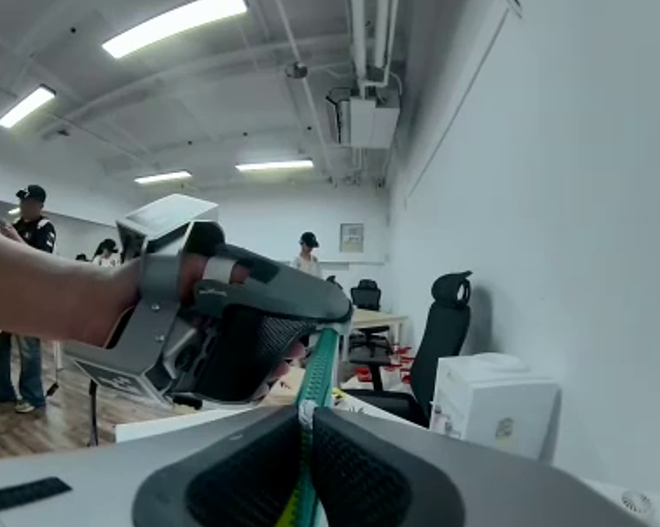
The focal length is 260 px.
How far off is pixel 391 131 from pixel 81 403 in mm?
4392

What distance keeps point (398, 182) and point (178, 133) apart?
3.569 m

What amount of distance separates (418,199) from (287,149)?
8.961 ft

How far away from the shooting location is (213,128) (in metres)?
3.689

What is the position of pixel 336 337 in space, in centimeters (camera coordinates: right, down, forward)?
(0.4, 4.9, 17.2)

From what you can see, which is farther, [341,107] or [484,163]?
[341,107]

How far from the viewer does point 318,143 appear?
422.2cm

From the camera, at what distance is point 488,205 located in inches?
45.92

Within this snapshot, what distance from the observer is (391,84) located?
95.73 inches

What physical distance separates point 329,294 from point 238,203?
5.816 meters

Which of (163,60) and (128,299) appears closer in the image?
(128,299)

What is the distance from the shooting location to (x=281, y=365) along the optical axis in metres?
0.184

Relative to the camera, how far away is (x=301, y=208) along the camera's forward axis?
17.682 ft

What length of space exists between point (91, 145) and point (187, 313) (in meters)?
5.712

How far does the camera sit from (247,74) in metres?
2.556

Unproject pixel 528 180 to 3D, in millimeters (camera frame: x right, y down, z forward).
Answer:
(715, -305, 826)

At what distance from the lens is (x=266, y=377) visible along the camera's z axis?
17.5cm

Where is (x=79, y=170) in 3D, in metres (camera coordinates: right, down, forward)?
(-4.562, -1.822, 3.564)

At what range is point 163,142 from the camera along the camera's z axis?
3.845 metres

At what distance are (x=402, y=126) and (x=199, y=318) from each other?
3721mm

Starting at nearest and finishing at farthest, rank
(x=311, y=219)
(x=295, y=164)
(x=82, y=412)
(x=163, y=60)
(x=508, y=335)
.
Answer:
(x=508, y=335) → (x=82, y=412) → (x=163, y=60) → (x=295, y=164) → (x=311, y=219)

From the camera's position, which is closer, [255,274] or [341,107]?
[255,274]

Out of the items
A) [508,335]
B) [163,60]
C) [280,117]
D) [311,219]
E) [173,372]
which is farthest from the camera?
[311,219]
